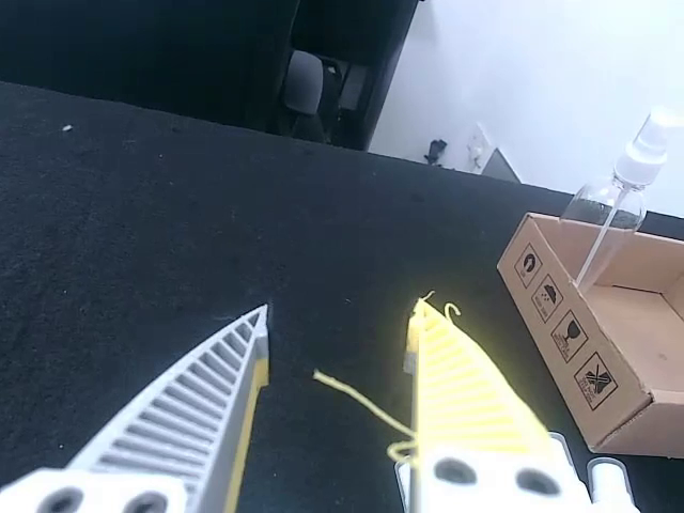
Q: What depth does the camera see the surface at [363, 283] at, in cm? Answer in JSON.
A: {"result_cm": 31.7}
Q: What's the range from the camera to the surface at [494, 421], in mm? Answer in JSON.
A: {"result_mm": 93}
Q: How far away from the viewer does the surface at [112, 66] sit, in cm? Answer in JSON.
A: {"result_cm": 65.0}
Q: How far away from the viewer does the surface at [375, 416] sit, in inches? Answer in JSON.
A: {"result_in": 9.6}
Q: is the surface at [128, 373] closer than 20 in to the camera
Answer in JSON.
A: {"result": true}
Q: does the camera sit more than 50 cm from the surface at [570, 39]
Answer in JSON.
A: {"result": true}
